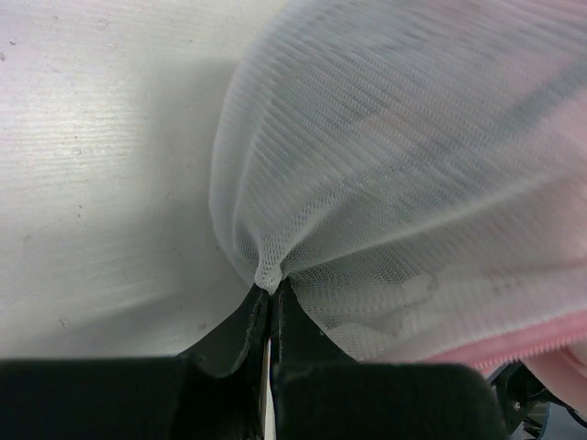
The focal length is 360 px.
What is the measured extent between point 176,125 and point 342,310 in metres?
0.11

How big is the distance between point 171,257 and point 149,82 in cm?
8.0

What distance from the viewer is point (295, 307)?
0.346 ft

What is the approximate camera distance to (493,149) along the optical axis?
0.12 meters

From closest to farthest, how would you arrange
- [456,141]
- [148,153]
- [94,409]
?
[94,409], [456,141], [148,153]

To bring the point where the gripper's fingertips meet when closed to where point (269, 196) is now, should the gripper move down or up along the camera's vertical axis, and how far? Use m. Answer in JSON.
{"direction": "up", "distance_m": 0.034}

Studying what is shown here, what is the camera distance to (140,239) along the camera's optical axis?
160mm

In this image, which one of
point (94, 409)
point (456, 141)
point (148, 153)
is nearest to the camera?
point (94, 409)

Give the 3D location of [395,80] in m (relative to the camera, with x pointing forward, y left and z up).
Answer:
(0.123, -0.033, 0.049)

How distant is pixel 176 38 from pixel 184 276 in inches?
4.45

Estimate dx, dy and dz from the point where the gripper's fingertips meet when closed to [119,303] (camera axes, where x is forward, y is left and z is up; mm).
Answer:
(7, 70, -11)

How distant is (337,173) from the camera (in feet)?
0.41

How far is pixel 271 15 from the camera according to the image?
198 millimetres

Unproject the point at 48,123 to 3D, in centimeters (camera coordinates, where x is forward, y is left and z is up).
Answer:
(13.7, 9.8, 3.9)

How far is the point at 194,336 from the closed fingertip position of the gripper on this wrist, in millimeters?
61

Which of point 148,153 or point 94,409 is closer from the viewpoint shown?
point 94,409

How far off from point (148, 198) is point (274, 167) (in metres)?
0.07

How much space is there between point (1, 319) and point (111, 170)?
0.07 metres

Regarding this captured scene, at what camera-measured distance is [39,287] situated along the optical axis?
0.451ft

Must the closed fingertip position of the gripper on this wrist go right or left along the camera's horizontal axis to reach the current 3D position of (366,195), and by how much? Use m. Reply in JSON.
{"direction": "right", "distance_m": 0.031}

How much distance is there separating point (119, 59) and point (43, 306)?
0.11 meters

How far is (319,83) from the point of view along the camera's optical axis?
0.410 feet

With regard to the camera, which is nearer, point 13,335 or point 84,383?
point 84,383

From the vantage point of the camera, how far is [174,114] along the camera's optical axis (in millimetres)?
167

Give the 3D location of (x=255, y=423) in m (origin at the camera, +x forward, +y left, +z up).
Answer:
(0.060, 0.007, -0.034)

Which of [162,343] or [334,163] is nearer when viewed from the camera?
[334,163]

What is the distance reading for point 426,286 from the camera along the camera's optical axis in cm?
12.3
